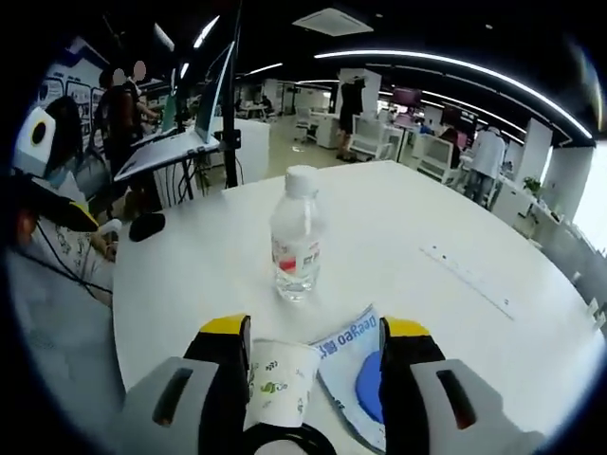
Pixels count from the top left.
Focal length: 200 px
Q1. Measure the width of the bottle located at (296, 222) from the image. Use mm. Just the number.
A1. 52

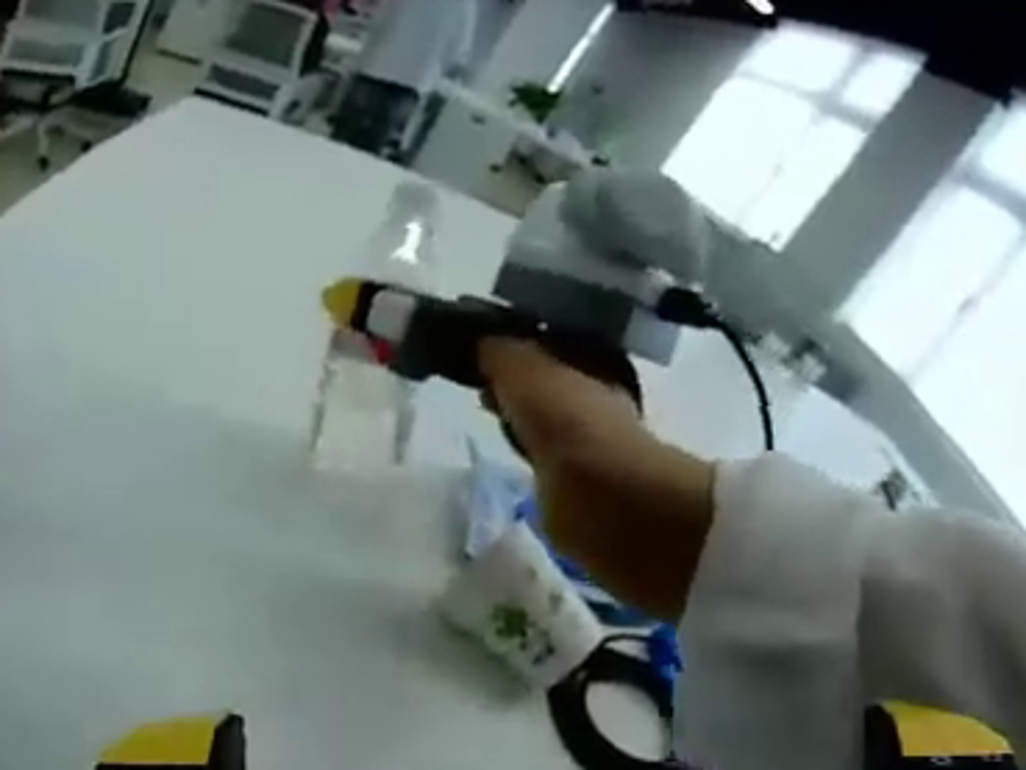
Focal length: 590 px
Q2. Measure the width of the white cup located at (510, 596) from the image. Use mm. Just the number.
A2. 79

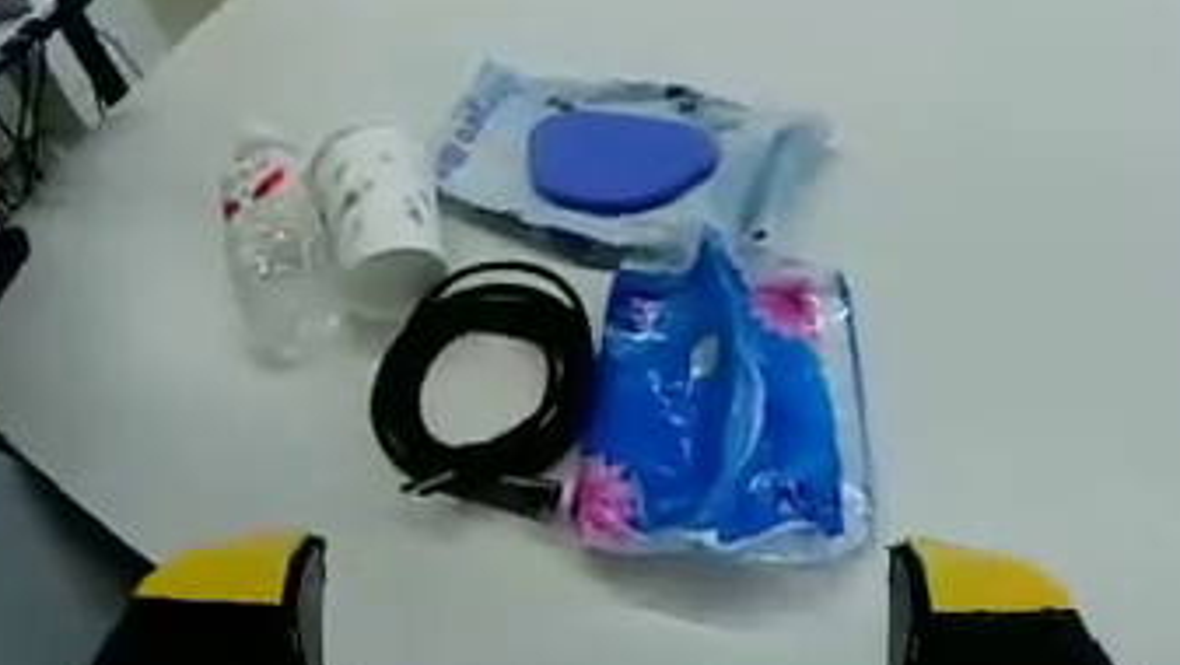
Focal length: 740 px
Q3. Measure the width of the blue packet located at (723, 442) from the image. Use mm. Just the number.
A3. 107

